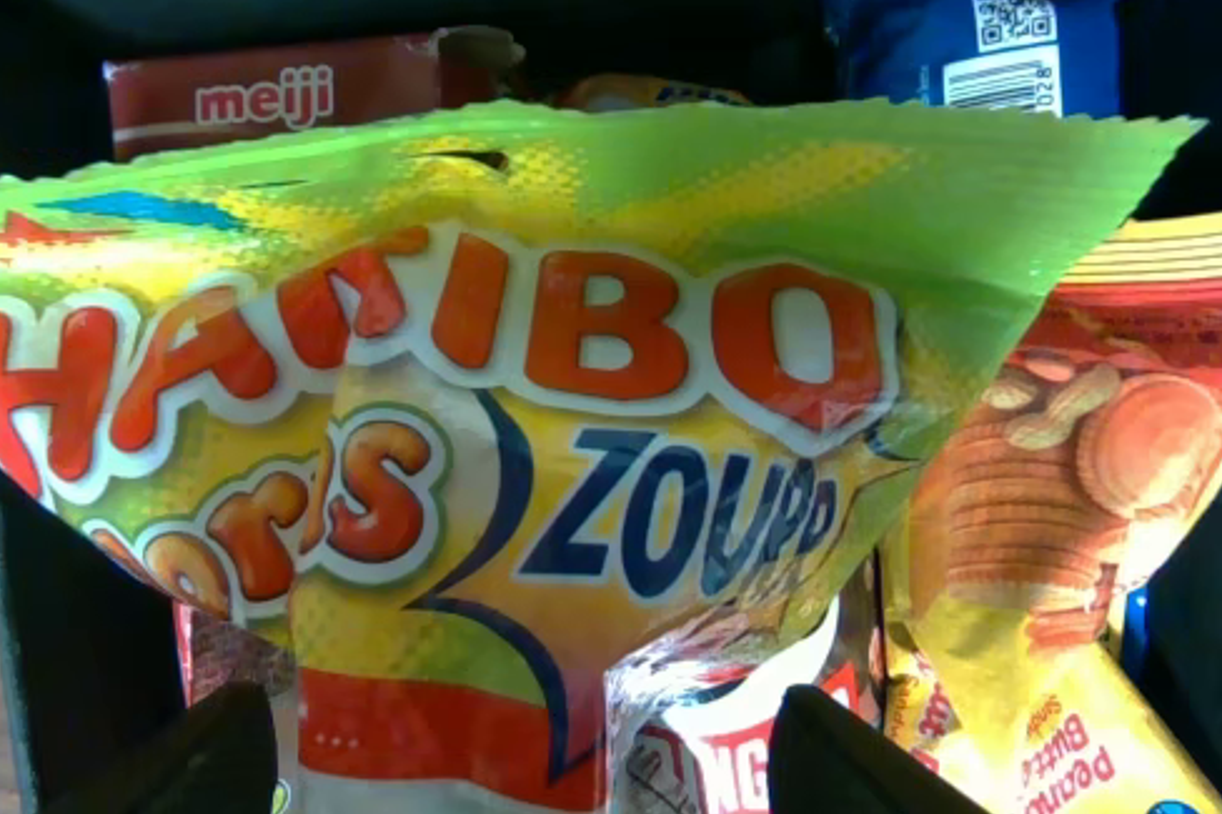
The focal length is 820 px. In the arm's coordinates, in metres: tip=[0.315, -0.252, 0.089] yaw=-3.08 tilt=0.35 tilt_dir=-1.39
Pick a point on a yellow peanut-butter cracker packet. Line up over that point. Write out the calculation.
Yellow peanut-butter cracker packet: at (1073, 489)
Going straight down, the gripper lands at: (504, 726)
Offset right in the picture ≈ 0.074 m
Offset up in the picture ≈ 0.026 m
Picture right, in the arm's axes = (cos(yaw), sin(yaw)) = (cos(-3.08), sin(-3.08)) = (-0.998, -0.062)
Picture up, in the arm's axes = (-sin(yaw), cos(yaw)) = (0.062, -0.998)
Move = offset right × picture right + offset up × picture up = 0.074 × (-0.998, -0.062) + 0.026 × (0.062, -0.998) = (-0.072, -0.031) m
Target = tip + move = (0.315, -0.252) + (-0.072, -0.031) = (0.243, -0.283) m
Distance to move = √((-0.072)² + (-0.031)²) = 0.078 m
Lined up to begin with (within 0.02 m)? 0.078 ≥ 0.02, so no
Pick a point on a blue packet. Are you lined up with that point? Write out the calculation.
Blue packet: at (960, 38)
Going straight down, the gripper lands at: (504, 726)
Offset right in the picture ≈ 0.068 m
Offset up in the picture ≈ 0.093 m
Picture right, in the arm's axes = (cos(yaw), sin(yaw)) = (cos(-3.08), sin(-3.08)) = (-0.998, -0.062)
Picture up, in the arm's axes = (-sin(yaw), cos(yaw)) = (0.062, -0.998)
Move = offset right × picture right + offset up × picture up = 0.068 × (-0.998, -0.062) + 0.093 × (0.062, -0.998) = (-0.062, -0.097) m
Target = tip + move = (0.315, -0.252) + (-0.062, -0.097) = (0.253, -0.349) m
Distance to move = √((-0.062)² + (-0.097)²) = 0.115 m
Lined up (within 0.02 m)? 0.115 ≥ 0.02, so no
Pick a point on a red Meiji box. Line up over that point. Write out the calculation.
Red Meiji box: at (284, 88)
Going straight down, the gripper lands at: (504, 726)
Offset right in the picture ≈ -0.038 m
Offset up in the picture ≈ 0.083 m
Picture right, in the arm's axes = (cos(yaw), sin(yaw)) = (cos(-3.08), sin(-3.08)) = (-0.998, -0.062)
Picture up, in the arm's axes = (-sin(yaw), cos(yaw)) = (0.062, -0.998)
Move = offset right × picture right + offset up × picture up = -0.038 × (-0.998, -0.062) + 0.083 × (0.062, -0.998) = (0.043, -0.080) m
Target = tip + move = (0.315, -0.252) + (0.043, -0.080) = (0.358, -0.332) m
Distance to move = √(0.043² + (-0.080)²) = 0.091 m
Lined up to begin with (within 0.02 m)? 0.091 ≥ 0.02, so no
